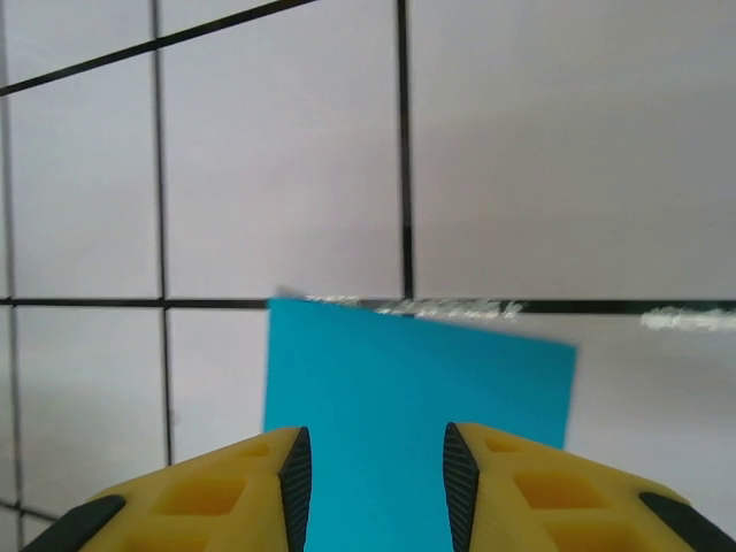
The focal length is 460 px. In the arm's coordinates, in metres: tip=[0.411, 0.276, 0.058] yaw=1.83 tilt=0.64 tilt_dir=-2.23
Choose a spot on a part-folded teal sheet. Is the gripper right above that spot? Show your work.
Part-folded teal sheet: at (374, 382)
Where the gripper would land: (437, 401)
Gap right in the image ≈ -0.020 m
Gap up in the image ≈ 0.004 m
Image right, in the arm's axes = (cos(yaw), sin(yaw)) = (cos(1.83), sin(1.83)) = (-0.256, 0.967)
Image up, in the arm's axes = (-sin(yaw), cos(yaw)) = (-0.967, -0.256)
Move = gap right * image right + gap up * image up = -0.020 * (-0.256, 0.967) + 0.004 * (-0.967, -0.256) = (0.001, -0.020) m
Goal = tip + move = (0.411, 0.276) + (0.001, -0.020) = (0.412, 0.256) m
Distance to move = sqrt(0.001^2 + (-0.020)^2) = 0.02002 m
Lined up (within 0.02 m)? 0.02002 >= 0.02, so no
